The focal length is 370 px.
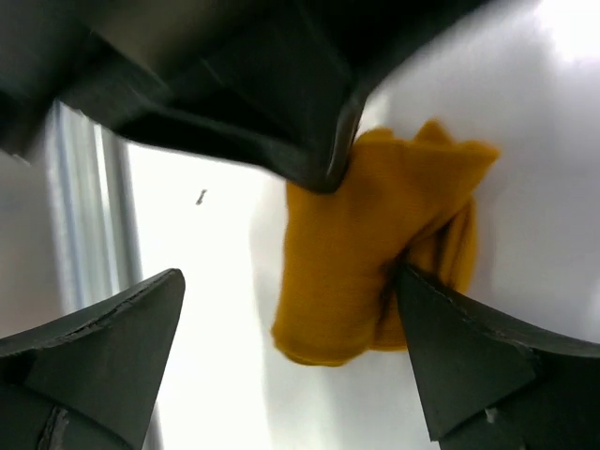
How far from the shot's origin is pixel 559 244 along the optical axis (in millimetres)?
119

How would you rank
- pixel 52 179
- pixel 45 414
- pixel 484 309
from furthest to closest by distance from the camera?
1. pixel 52 179
2. pixel 484 309
3. pixel 45 414

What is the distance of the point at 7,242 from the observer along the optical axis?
40.8cm

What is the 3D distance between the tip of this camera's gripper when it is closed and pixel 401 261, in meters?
0.045

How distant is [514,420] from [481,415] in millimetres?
13

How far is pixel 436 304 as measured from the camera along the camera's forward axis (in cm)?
10.7

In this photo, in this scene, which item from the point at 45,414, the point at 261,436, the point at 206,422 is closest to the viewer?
the point at 45,414

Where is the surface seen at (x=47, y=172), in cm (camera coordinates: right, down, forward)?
(-23.7, -5.2, 34.2)

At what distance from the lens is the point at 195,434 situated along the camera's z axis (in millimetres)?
245

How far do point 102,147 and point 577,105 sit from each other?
293 millimetres

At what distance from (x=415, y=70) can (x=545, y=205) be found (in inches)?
2.67

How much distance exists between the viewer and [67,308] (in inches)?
13.17

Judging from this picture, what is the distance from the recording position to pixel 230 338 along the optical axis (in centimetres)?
21.7

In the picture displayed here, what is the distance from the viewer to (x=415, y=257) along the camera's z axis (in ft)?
0.433

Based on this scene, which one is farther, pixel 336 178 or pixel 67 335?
pixel 336 178

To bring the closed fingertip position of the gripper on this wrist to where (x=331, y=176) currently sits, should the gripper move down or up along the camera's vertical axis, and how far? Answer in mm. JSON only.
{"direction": "up", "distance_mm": 34}

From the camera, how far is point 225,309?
0.217 m

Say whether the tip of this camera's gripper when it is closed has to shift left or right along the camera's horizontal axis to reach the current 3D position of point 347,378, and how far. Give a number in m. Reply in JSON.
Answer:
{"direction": "right", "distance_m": 0.026}

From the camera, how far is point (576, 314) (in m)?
0.118

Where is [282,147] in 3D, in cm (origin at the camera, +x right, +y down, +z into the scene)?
(-0.5, -2.0, 9.2)

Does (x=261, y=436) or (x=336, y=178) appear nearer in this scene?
(x=336, y=178)

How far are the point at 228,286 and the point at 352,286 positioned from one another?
0.363ft

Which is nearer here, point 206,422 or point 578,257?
point 578,257

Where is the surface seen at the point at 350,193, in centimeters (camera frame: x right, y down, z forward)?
(1.5, -1.1, 11.8)

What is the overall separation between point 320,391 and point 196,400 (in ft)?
0.339

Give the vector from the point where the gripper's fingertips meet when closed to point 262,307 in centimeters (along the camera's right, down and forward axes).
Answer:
(-1.6, 2.4, 5.1)

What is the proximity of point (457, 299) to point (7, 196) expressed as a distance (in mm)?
473
